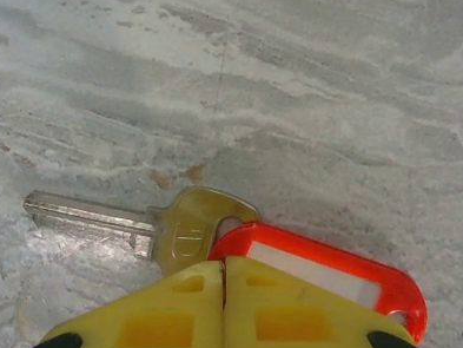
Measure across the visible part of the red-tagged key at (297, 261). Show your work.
Physical span: about 4.5 cm
Edges: (227, 233), (427, 314)
Span in pixels = sqrt((427 - 227)^2 + (314 - 233)^2) = 216 px
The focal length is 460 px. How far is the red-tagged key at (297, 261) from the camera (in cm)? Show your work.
Distance from the camera = focal length * physical span / span in pixels = 460 * 4.5 / 216 = 9.6 cm
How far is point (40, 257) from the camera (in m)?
0.106
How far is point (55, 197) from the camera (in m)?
0.104
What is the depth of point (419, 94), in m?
0.093
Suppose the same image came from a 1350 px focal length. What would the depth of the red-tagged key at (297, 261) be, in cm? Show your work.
Distance from the camera = focal length * physical span / span in pixels = 1350 * 4.5 / 216 = 28.1 cm
